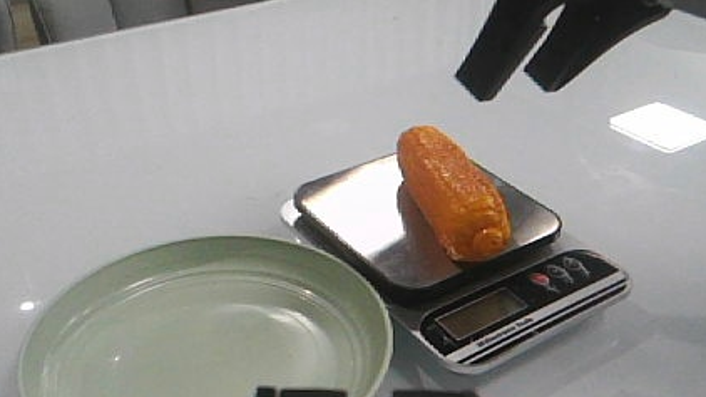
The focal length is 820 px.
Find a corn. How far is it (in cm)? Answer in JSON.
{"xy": [460, 201], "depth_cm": 47.1}
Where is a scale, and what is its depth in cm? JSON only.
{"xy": [475, 314], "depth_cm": 47.1}
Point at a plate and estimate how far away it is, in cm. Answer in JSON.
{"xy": [144, 360], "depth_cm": 45.9}
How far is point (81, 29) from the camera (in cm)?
108.5
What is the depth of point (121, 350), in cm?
46.5
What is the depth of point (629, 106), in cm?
76.1
